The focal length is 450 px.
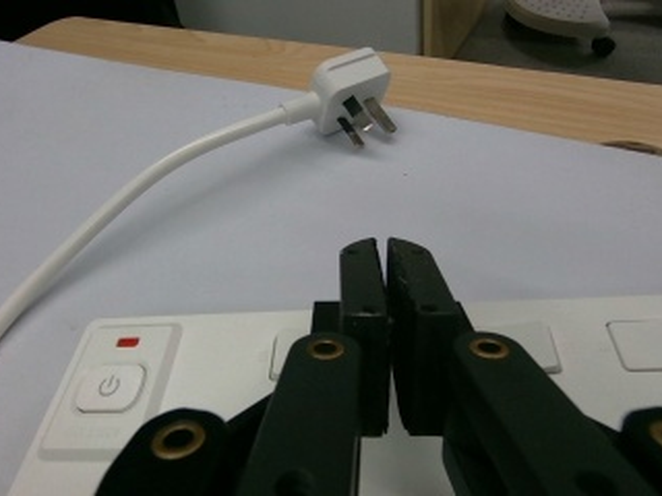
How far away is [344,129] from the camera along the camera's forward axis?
217mm

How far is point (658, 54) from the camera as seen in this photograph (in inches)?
52.93

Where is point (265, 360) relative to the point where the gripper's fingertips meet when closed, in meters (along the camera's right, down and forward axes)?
(-0.029, 0.024, 0.010)

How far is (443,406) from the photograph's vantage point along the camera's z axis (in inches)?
2.97

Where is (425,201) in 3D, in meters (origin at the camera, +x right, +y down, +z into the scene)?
(0.040, -0.020, 0.189)

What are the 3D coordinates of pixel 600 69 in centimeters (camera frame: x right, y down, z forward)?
(82.2, -54.5, 133.7)

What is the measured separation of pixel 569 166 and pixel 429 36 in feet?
4.07

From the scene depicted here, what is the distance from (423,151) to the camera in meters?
0.21

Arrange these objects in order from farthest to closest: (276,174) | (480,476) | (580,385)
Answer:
(276,174), (580,385), (480,476)

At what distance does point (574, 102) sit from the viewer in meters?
0.26

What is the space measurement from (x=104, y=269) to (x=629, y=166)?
225 millimetres

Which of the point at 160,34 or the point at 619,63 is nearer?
the point at 160,34

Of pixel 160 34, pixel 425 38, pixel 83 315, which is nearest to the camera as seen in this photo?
pixel 83 315

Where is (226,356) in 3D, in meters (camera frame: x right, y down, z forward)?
(-0.029, 0.030, 0.124)

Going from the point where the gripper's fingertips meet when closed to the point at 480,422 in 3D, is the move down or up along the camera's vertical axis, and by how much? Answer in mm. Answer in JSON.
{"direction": "down", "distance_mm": 16}

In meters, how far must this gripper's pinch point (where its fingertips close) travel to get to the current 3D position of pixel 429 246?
0.07

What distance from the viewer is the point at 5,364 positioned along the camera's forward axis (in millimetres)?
164

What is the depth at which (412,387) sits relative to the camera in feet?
0.25

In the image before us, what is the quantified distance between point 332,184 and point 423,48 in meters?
1.27

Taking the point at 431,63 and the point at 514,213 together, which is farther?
the point at 431,63

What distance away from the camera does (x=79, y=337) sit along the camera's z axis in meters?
0.17

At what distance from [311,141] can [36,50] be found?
0.29 metres

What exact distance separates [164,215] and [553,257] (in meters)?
0.17

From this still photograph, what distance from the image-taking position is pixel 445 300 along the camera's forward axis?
0.08 metres

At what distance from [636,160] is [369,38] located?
130.9 centimetres

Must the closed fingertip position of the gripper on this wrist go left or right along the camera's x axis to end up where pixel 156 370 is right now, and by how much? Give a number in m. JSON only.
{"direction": "left", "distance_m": 0.060}
